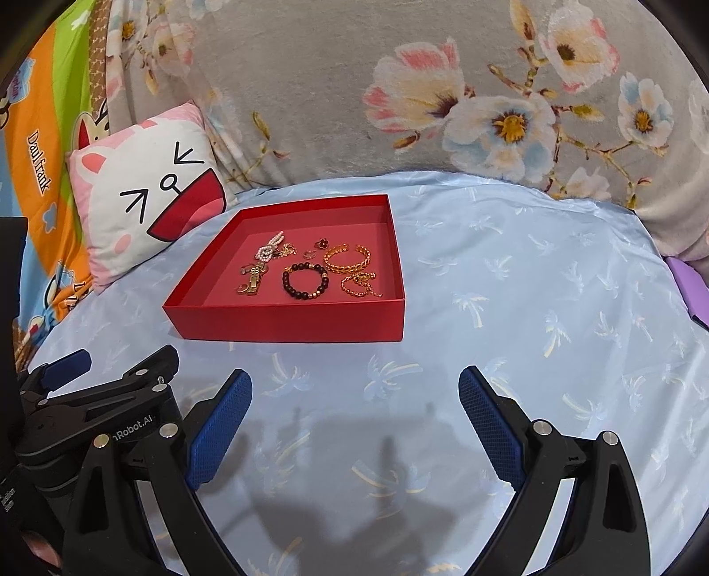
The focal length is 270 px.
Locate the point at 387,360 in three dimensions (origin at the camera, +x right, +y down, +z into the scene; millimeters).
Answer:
(26, 54, 231)

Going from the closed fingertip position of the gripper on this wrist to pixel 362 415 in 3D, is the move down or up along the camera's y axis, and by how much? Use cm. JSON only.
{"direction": "down", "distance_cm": 5.1}

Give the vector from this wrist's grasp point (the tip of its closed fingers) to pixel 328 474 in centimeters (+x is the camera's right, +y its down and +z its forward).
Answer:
(-2.0, 8.3, 2.9)

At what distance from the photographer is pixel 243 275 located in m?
0.346

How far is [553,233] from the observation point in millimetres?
338

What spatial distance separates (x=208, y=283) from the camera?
1.054ft

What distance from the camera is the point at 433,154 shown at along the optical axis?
17.84 inches

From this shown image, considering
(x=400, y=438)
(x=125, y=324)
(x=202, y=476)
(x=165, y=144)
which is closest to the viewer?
(x=202, y=476)

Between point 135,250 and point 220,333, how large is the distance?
338mm

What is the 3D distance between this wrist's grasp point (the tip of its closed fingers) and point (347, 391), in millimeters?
90

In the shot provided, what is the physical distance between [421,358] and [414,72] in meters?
0.436

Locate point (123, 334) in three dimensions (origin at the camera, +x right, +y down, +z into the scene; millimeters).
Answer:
(-318, 49, 273)

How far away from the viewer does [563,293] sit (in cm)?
25.8

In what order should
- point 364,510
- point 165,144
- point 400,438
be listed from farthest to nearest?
point 165,144 > point 400,438 > point 364,510

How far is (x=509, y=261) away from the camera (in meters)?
0.315

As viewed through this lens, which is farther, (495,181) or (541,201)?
(495,181)

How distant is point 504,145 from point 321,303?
446 mm

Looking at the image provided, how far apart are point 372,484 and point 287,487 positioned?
5.7 centimetres

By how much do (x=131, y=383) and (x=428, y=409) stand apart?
7.60 inches

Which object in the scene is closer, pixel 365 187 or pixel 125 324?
pixel 125 324

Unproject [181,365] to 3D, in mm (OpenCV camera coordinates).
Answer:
(-180, 69, 235)

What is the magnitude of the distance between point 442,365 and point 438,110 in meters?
0.419

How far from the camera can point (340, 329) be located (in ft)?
0.778

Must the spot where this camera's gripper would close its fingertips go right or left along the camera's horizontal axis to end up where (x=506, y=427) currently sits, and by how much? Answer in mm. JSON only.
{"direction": "right", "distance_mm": 47}

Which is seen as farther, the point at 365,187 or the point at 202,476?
the point at 365,187

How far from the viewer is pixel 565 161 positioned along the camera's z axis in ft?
1.194

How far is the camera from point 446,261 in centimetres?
32.8
